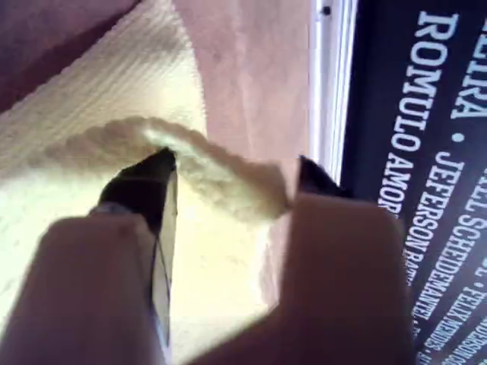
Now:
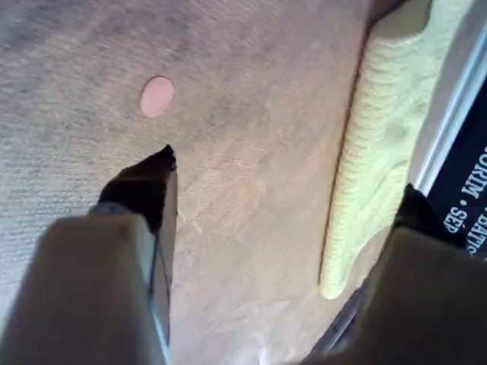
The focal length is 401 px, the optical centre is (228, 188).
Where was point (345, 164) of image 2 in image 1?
out of view
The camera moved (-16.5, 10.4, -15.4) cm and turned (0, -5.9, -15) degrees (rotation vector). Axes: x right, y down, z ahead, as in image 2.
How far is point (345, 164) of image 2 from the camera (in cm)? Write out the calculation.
In image 1: out of view, so can't triangulate
Depth by eye: about 26.7 cm
